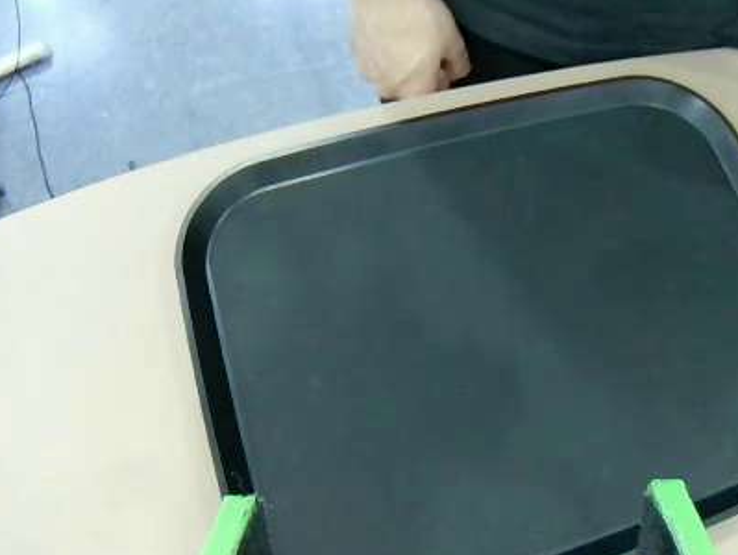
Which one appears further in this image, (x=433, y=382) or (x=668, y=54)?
(x=668, y=54)

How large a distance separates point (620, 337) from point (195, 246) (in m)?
0.237

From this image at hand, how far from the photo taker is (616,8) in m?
0.409

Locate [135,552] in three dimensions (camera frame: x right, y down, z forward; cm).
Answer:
(-12.3, 13.8, 31.2)

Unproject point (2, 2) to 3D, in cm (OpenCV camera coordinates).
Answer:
(-113.7, -84.1, 172.3)

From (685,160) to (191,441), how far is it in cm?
33.0

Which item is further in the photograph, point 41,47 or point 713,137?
point 41,47

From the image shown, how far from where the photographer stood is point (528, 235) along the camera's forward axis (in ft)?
1.189

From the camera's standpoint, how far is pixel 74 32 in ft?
5.352

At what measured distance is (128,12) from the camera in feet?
5.380

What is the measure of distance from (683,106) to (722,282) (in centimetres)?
12.2

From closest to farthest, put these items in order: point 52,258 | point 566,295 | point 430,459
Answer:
point 430,459, point 566,295, point 52,258

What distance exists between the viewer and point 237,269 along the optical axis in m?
0.364

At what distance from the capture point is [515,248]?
14.18 inches

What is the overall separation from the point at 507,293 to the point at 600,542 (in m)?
0.139

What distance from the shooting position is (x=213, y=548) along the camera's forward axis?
0.118 m

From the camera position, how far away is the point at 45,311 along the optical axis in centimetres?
36.6

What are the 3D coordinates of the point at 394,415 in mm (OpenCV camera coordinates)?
(12, 68, 329)

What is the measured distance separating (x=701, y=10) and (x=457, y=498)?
0.357m

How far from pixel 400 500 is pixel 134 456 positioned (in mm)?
142

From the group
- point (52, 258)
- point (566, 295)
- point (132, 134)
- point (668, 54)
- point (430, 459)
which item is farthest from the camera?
point (132, 134)

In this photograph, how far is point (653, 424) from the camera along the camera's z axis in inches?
12.50

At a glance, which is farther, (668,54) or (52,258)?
(668,54)
